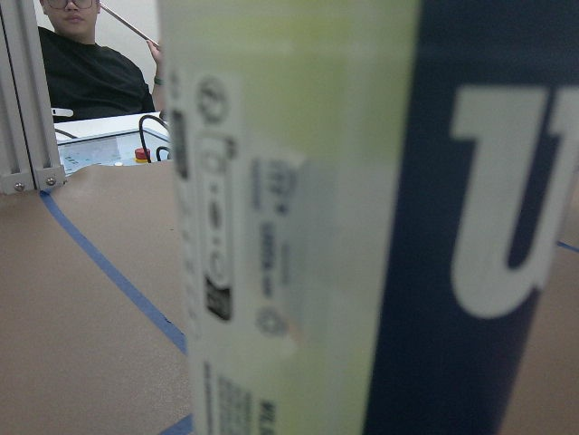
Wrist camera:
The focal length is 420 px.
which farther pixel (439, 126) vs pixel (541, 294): pixel (541, 294)
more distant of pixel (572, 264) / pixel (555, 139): pixel (572, 264)
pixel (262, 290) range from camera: 2.8 inches
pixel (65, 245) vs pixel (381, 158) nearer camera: pixel (381, 158)
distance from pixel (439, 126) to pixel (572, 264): 18.0 inches
